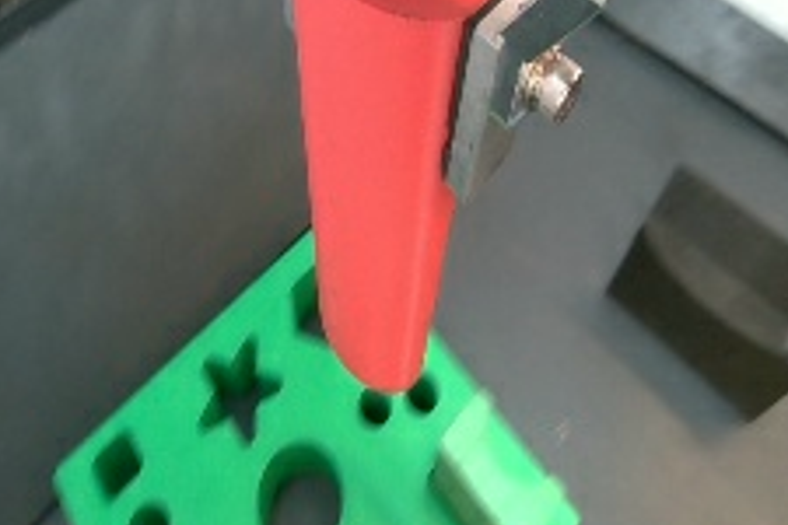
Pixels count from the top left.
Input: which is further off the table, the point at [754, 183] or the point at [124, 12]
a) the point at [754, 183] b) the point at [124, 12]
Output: b) the point at [124, 12]
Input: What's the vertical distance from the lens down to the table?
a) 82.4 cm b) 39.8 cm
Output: b) 39.8 cm
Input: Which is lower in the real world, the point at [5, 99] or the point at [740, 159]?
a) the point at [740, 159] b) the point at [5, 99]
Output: a) the point at [740, 159]
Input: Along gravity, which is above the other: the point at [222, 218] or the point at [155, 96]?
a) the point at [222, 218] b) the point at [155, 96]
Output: b) the point at [155, 96]
